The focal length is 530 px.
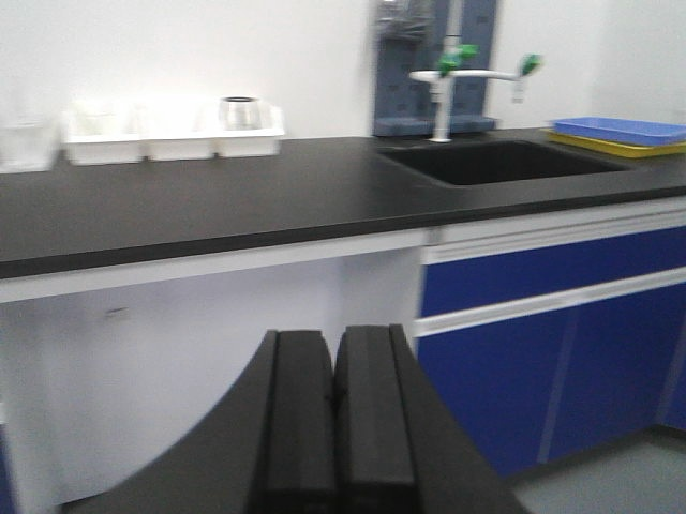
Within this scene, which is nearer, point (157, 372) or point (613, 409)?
point (157, 372)

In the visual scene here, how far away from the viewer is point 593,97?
1.840 meters

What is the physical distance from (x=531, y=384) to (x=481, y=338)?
21.4 centimetres

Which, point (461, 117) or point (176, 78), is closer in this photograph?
point (176, 78)

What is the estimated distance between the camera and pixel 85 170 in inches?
43.52

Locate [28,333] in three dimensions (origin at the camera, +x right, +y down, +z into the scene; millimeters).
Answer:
(-584, 189, 1025)

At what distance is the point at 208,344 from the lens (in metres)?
1.224

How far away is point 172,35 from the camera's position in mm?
1321

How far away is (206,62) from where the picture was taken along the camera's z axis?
1.371 meters

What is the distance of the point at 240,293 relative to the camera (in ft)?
3.972

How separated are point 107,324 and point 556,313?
941 mm

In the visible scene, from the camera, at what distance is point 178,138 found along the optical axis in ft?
3.900

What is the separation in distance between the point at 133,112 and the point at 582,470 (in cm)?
143.9

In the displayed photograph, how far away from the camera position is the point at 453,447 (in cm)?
8.0

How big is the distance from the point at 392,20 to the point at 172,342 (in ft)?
3.252

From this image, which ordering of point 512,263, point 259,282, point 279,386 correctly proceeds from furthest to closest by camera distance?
point 259,282 → point 512,263 → point 279,386

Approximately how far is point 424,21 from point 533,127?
587 millimetres

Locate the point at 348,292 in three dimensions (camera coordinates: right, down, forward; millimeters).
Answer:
(41, 138, 1259)

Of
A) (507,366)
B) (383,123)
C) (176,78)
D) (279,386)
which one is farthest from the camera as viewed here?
(383,123)

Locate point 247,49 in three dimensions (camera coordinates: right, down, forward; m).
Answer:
(-0.223, -0.489, 1.397)

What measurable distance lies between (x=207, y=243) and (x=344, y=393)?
68.7 cm

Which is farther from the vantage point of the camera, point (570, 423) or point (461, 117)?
point (461, 117)

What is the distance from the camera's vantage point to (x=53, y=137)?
1224 mm
